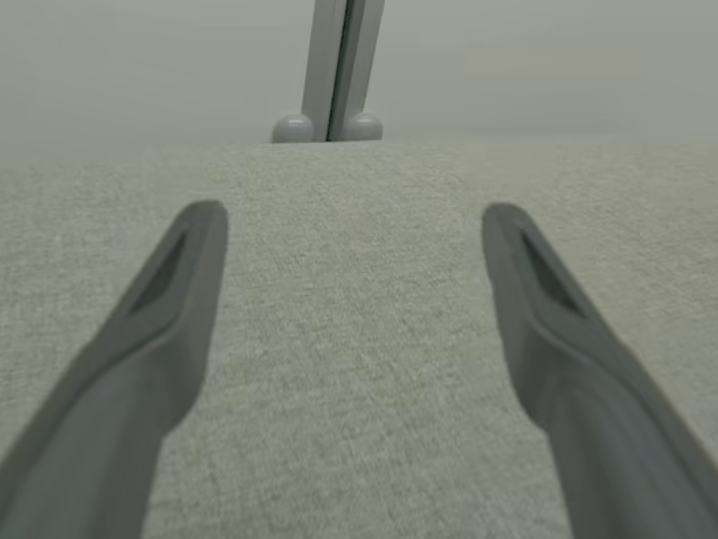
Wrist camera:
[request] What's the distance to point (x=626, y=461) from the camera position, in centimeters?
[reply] Depth: 6.6 cm.
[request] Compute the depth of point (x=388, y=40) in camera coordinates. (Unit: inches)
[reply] It's roughly 23.4 in from the lens.
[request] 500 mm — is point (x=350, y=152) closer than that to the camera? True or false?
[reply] True.
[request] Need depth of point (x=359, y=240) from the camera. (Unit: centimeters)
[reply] Approximately 24.3 cm.
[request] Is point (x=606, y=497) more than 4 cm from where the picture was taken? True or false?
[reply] True.
